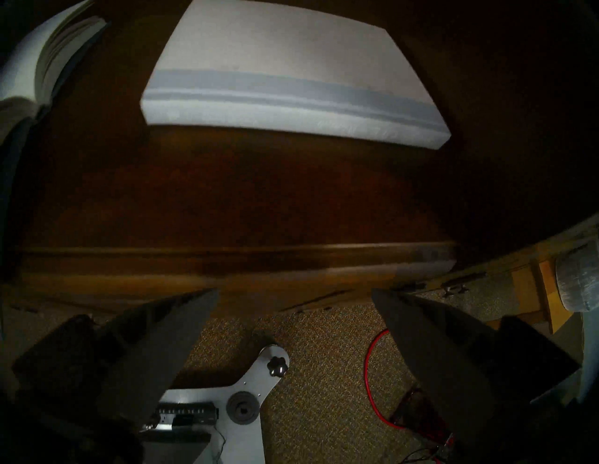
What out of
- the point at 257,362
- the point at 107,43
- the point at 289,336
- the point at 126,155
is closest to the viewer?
the point at 126,155

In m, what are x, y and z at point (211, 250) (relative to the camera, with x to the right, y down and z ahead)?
(-0.046, 0.011, 0.123)

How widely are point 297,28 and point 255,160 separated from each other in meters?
0.157

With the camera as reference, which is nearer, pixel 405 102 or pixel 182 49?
pixel 182 49

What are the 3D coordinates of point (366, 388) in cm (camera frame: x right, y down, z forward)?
(27.2, 60.3, 79.9)

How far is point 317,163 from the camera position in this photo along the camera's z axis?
6.26 inches

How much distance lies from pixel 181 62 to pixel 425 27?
0.804 ft

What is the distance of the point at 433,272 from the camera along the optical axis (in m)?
0.170

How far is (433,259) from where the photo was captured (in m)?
0.164

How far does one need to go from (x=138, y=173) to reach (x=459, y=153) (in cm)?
24.4

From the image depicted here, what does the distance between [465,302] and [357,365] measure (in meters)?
0.654

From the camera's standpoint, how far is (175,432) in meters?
0.533

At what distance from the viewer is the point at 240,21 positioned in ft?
0.593

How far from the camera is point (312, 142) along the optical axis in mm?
165

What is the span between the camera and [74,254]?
10.7cm

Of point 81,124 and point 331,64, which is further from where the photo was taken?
point 331,64

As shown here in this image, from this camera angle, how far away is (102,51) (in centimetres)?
16.0

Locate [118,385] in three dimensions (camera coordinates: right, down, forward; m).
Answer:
(-0.047, 0.041, 0.049)

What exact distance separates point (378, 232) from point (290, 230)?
0.060 metres

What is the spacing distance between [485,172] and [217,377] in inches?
34.93

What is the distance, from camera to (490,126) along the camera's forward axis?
0.480ft

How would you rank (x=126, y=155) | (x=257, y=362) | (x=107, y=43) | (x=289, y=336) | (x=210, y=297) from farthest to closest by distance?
(x=289, y=336), (x=257, y=362), (x=107, y=43), (x=126, y=155), (x=210, y=297)

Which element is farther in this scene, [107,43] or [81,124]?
[107,43]
